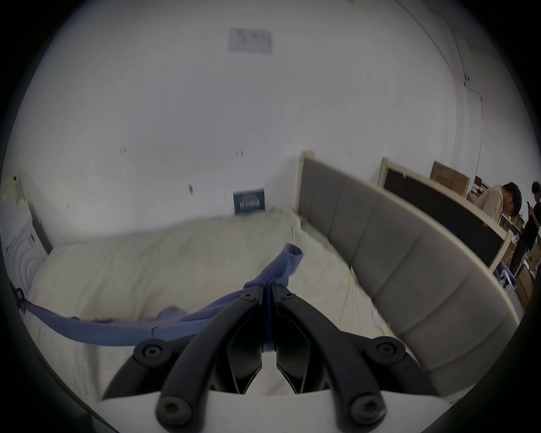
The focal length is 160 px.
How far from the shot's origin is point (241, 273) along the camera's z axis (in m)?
0.515

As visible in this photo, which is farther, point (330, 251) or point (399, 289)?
point (330, 251)

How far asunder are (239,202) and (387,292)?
0.798m

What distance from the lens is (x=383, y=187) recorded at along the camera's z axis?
1.172 metres

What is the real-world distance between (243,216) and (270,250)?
0.311 meters

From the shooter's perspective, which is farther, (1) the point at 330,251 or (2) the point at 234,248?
(2) the point at 234,248

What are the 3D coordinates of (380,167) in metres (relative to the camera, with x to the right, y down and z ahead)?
(0.916, -0.412, 1.093)

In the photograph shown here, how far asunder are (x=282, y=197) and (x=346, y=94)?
0.784 m

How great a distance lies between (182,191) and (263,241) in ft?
1.624

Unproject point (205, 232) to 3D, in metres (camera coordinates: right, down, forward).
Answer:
(-0.312, 0.072, 0.726)

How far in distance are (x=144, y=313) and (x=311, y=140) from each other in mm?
1085

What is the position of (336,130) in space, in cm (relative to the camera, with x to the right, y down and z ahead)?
(40.5, -52.6, 83.6)

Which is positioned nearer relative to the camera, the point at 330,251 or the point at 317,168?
the point at 330,251

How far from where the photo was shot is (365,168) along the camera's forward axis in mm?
1046

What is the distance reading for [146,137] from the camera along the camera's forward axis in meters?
0.551

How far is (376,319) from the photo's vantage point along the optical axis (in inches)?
12.42

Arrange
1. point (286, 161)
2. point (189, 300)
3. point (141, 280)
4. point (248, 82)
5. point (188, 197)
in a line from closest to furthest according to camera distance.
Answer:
point (189, 300) < point (141, 280) < point (248, 82) < point (188, 197) < point (286, 161)

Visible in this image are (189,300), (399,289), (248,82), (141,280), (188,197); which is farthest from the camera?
(188,197)

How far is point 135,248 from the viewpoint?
0.595 metres

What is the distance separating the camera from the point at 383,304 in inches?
13.43

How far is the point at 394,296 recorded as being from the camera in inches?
12.09

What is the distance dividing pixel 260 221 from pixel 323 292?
18.60 inches

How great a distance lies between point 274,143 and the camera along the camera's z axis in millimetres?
777
